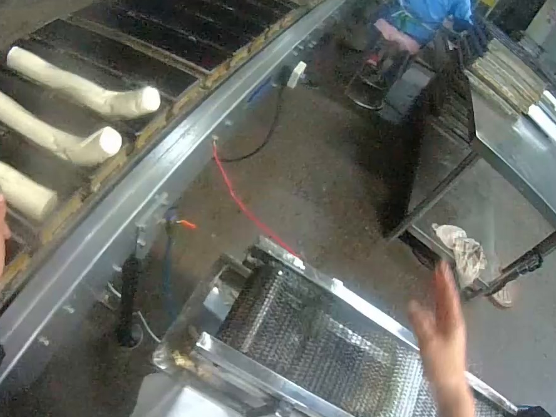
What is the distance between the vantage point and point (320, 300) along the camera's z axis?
0.631 m

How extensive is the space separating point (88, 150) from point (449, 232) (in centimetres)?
180.1

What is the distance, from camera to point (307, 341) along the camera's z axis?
1.915 feet

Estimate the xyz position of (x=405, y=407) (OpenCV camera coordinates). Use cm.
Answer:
(23.1, 32.5, 56.8)

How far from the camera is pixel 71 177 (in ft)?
1.704

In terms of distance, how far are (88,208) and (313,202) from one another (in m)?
1.408

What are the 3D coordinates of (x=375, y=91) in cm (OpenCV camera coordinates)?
(69.6, -80.9, 253.4)

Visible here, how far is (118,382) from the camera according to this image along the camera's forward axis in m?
1.148

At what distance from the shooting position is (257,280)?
613 millimetres

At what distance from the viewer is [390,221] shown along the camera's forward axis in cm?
180.0

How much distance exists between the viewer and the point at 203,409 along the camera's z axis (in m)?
0.591

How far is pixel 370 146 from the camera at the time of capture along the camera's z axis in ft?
7.023

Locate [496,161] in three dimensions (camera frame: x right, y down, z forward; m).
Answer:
(0.863, -0.201, 1.329)

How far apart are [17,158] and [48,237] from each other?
16.8 centimetres

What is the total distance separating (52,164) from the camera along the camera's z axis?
1.692 feet
